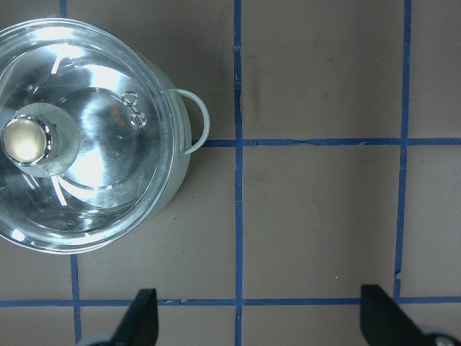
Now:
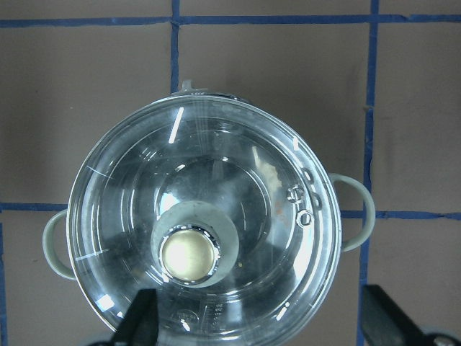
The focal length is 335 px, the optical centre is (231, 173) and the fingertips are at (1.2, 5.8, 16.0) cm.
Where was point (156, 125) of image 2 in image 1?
[20, 47]
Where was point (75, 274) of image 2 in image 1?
out of view
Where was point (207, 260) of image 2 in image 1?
[40, 147]
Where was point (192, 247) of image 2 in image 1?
[29, 135]
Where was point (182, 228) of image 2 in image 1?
[25, 118]
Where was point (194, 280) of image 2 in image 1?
[28, 162]
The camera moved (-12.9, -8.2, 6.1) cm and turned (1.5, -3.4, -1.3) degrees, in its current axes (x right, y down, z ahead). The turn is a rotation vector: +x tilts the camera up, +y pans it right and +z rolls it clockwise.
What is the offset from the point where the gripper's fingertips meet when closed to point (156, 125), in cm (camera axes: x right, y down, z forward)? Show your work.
Match in image 1: (20, 47)
Lens distortion: small
Corrected for the turn = (20, 47) rotated by (-1.5, 3.4, 1.3) degrees = (51, 57)
Disparity in x = 51 - 156 = -105 px
Pixels from centre = 51 - 231 = -180 px
Depth = (focal length · move right - pixels from centre · move ahead) / disparity = (335 · (-12.9) - (-180) · 6.1) / (-105) = (-4321.5 - (-1098)) / (-105) = -3223.5 / (-105) = 30.7 cm
Right of the camera = (x - centre x) · depth / focal length = (156 - 231) · 30.7 / 335 = -6.9 cm
Down from the camera = (y - centre y) · depth / focal length = (125 - 173) · 30.7 / 335 = -4.4 cm
Offset = (right, down, depth) - fingertips = (-6.9, -4.4, 30.7) - (1.2, 5.8, 16.0) = (-8.1, -10.2, 14.7) cm
Between the fingers? no
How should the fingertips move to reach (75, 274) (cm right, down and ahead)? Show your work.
Match in image 1: out of view, so can't triangulate
Estimated depth ≈ 29.9 cm
Right of the camera = (x - centre x) · depth / focal length = (75 - 231) · 29.9 / 335 = -13.9 cm
Down from the camera = (y - centre y) · depth / focal length = (274 - 173) · 29.9 / 335 = 9.0 cm
Offset = (right, down, depth) - fingertips = (-13.9, 9.0, 29.9) - (1.2, 5.8, 16.0) = (-15.1, 3.2, 13.9) cm
Between the fingers? no
